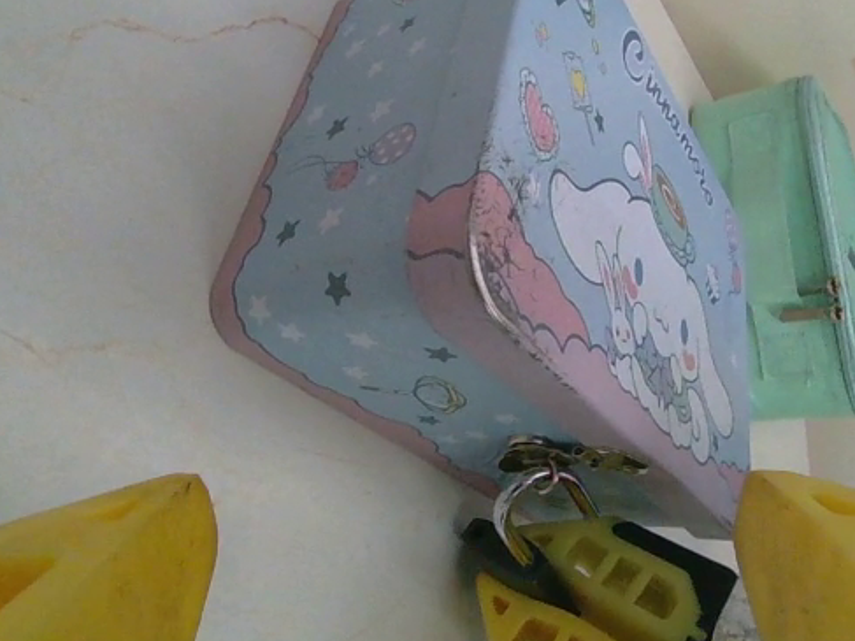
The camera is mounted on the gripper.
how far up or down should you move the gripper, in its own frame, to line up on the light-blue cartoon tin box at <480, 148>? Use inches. up: 1.3 inches
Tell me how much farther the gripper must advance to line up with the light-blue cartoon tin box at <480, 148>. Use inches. ~2.2 inches
